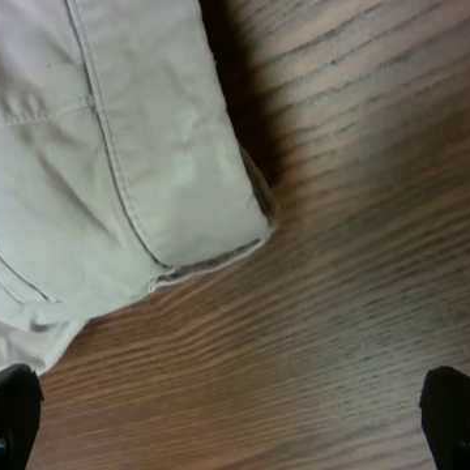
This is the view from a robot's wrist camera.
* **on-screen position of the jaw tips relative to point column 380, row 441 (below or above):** above
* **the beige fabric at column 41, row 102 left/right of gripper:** left
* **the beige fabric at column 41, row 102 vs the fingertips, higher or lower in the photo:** higher
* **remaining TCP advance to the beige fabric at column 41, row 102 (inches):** 4.2
